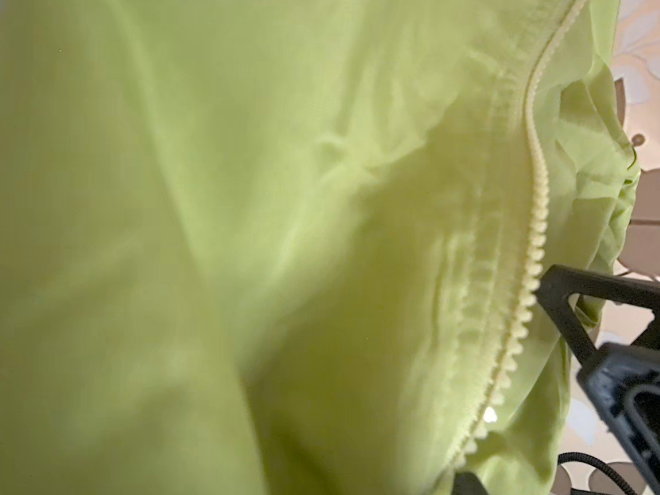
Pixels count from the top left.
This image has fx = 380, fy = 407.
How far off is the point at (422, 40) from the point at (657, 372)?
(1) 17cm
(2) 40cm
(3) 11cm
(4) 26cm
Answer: 3
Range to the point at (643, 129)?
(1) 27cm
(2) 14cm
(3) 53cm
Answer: 3
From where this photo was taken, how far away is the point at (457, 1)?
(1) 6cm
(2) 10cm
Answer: 2
